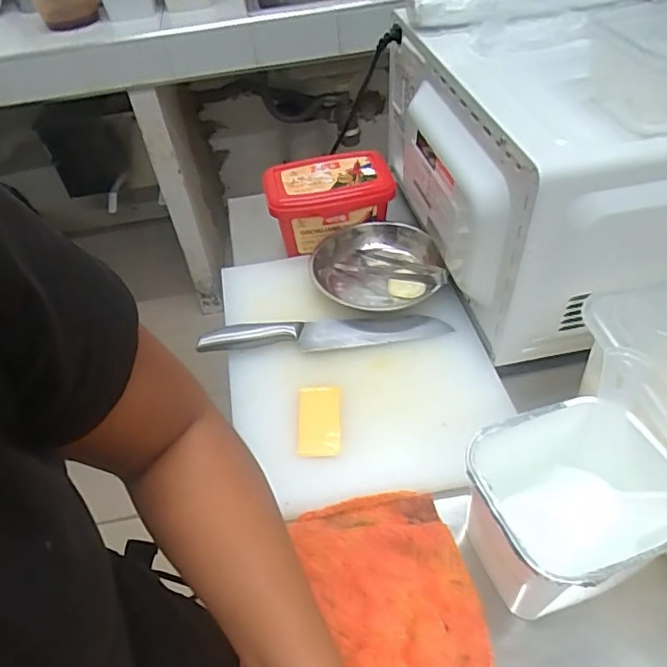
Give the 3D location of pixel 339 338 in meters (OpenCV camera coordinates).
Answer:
(0.006, 0.005, 0.597)

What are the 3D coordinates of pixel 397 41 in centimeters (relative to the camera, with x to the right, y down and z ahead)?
(7.6, -34.7, 66.5)

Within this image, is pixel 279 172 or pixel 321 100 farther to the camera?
pixel 321 100

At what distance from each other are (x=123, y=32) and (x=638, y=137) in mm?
1184

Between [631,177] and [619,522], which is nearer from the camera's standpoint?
[619,522]

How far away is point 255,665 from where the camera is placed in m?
0.28

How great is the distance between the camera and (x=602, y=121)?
1.444ft

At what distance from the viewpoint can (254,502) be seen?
30.7 centimetres

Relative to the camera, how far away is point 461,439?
51.3 centimetres

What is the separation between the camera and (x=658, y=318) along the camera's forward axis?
0.45 m

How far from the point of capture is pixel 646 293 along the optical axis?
465 millimetres

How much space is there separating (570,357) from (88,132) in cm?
151.8

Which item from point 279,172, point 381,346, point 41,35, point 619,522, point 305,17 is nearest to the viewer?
point 619,522

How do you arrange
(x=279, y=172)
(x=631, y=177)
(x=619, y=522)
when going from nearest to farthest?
1. (x=619, y=522)
2. (x=631, y=177)
3. (x=279, y=172)

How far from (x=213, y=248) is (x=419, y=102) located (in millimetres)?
1125

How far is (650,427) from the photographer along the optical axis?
38.8 centimetres

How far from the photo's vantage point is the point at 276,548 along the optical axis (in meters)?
0.30

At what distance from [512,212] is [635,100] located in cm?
11.7

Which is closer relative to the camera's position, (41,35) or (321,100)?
(41,35)

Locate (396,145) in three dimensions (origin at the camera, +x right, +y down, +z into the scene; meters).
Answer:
(0.088, -0.264, 0.777)

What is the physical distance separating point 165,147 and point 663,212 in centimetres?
116.6

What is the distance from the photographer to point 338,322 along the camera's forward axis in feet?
2.00

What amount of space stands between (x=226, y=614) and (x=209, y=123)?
170.6 centimetres
